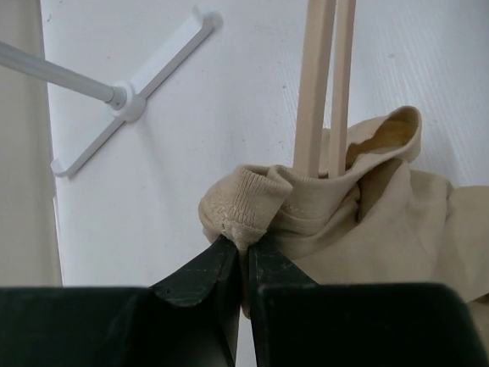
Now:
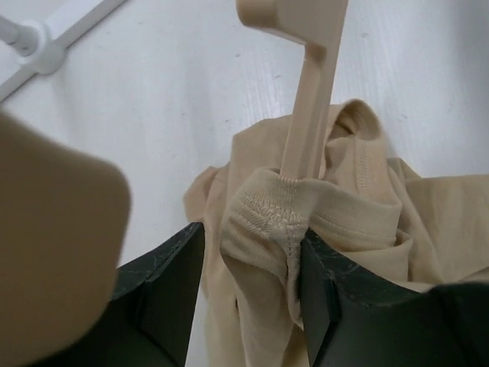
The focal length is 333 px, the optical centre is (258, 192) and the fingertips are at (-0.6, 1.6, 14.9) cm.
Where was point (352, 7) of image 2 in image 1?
[378, 34]
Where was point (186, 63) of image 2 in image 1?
[242, 98]
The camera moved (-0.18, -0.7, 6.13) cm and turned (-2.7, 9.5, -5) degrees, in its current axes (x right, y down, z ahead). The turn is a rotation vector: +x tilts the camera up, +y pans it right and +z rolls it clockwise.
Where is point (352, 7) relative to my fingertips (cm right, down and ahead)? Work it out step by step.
Match in image 1: (378, 34)
Lens distortion: small
Corrected for the turn = (378, 34) rotated by (2.7, -9.5, 5) degrees = (334, 31)
Disparity in y = 31 - 7 = 24 px
Pixels from centre = 31 - 192 = -161 px
Depth = (focal length · move down - pixels from centre · move ahead) / disparity = (333 · (-0.7) - (-161) · 6.13) / 24 = (-233.1 - (-986.93)) / 24 = 753.83 / 24 = 31.4 cm
Right of the camera ≈ 9.0 cm
Down from the camera ≈ -17.7 cm
From the fingertips = (right, down, depth) - fingertips = (9.0, -17.7, 31.4) - (-0.6, 1.6, 14.9) = (9.6, -19.3, 16.5) cm
If I closed now, would that point be between the fingertips? no
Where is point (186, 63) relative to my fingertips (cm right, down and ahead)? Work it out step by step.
Match in image 1: (242, 98)
Lens distortion: small, but the shift is too small to rely on once the turn is undone
Estimated depth ≈ 35.6 cm
Right of the camera ≈ -7.8 cm
Down from the camera ≈ -14.0 cm
From the fingertips = (right, down, depth) - fingertips = (-7.8, -14.0, 35.6) - (-0.6, 1.6, 14.9) = (-7.2, -15.6, 20.7) cm
If I closed now, would that point be between the fingertips? no
